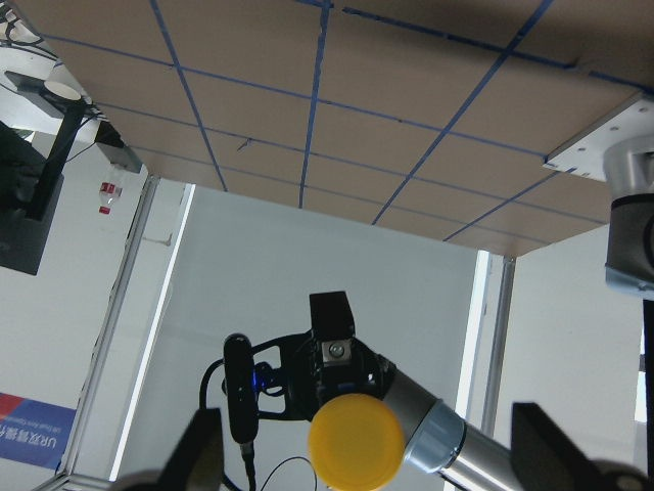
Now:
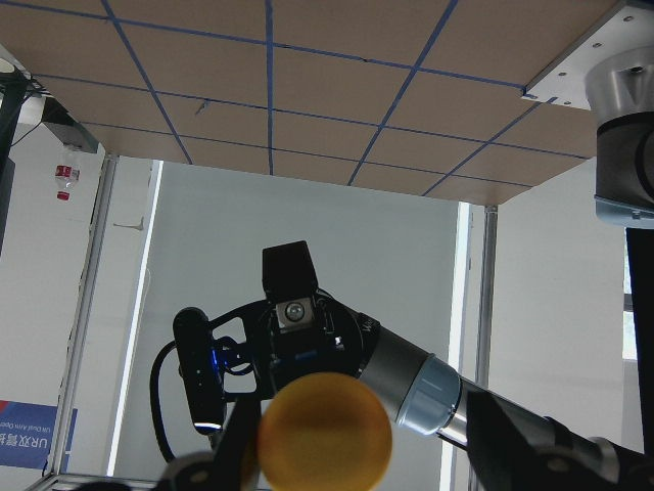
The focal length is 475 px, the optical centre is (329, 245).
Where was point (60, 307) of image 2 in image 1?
[84, 312]
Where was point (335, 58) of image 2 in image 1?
[372, 116]
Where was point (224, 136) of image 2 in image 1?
[261, 171]
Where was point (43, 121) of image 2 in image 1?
[96, 141]
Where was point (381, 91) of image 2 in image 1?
[412, 147]
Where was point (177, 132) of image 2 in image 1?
[218, 163]
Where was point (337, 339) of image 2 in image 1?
moved
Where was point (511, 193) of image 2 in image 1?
[530, 247]
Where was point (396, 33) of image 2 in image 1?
[430, 101]
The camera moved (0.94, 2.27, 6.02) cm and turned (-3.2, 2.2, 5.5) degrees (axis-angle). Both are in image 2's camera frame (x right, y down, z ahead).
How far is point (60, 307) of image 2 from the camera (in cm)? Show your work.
Match in image 1: (84, 312)
Lens distortion: small
With the camera's turn undone = (84, 312) rotated by (3.2, -2.2, -5.5) degrees = (69, 311)
Parallax in x = 69 - 60 = 9 px, too small to triangulate
Estimated depth ~ 241.4 cm
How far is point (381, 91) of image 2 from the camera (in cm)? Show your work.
Match in image 1: (412, 147)
Lens distortion: small
With the camera's turn undone = (412, 147) rotated by (3.2, -2.2, -5.5) degrees = (383, 113)
Parallax in y = 113 - 91 = 22 px
Pixels from centre = 113 - 245 = -132 px
Depth = (focal length * move down - pixels from centre * move ahead) / parallax = (475 * 2.27 - (-132) * 6.02) / 22 = (1078.25 - (-794.64)) / 22 = 1872.89 / 22 = 85.1 cm
